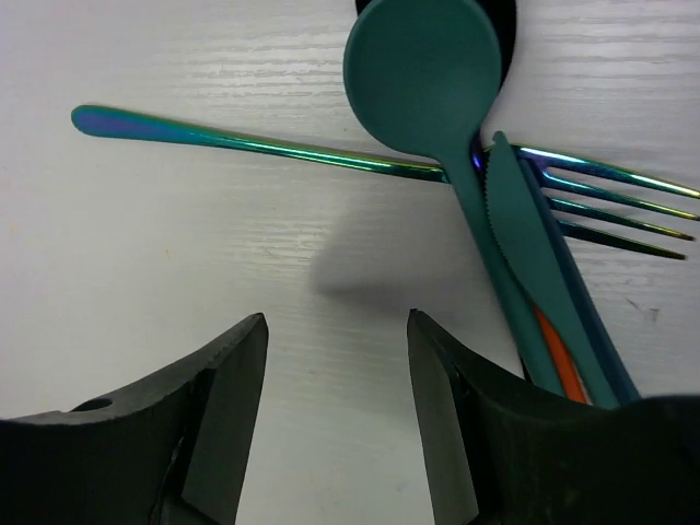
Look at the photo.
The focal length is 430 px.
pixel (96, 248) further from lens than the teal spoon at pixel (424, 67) Yes
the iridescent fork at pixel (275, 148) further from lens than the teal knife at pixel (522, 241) Yes
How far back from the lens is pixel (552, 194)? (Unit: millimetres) Around 130 millimetres
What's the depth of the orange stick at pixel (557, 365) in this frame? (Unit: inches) Around 5.6 inches
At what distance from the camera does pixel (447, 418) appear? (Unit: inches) Around 3.6 inches
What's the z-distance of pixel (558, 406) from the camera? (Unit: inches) Around 2.8 inches
